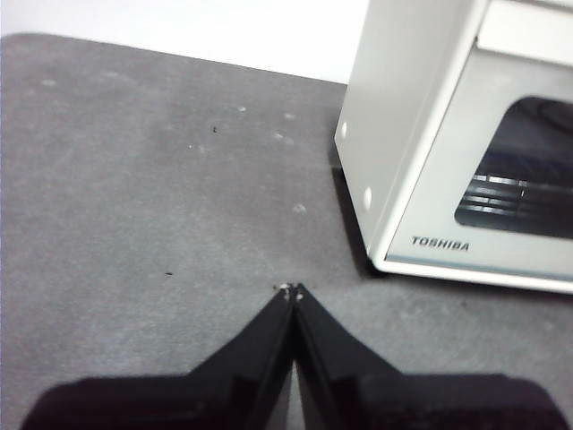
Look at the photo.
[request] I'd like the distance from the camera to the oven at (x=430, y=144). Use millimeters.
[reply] 225 millimetres
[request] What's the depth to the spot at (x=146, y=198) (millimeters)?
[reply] 342 millimetres
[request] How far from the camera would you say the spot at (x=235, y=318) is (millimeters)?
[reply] 257 millimetres
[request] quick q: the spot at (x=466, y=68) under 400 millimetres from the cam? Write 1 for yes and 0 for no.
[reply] 1
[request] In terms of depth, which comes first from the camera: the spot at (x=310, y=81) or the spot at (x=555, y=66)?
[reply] The spot at (x=555, y=66)
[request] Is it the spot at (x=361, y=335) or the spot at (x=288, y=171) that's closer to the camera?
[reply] The spot at (x=361, y=335)
